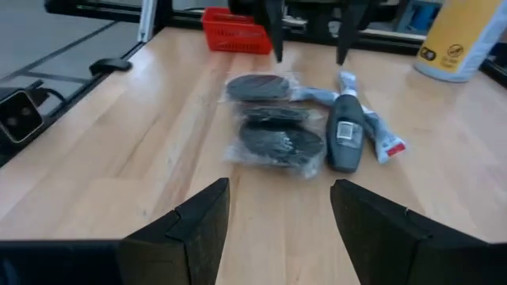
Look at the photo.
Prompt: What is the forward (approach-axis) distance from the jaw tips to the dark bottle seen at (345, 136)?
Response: Around 18.2 cm forward.

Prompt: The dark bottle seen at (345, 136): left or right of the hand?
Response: Right.

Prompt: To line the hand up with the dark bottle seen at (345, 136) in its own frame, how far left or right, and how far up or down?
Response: The gripper should go 9.2 cm right and 3.9 cm down.

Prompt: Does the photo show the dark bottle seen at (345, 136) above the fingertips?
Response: Yes.

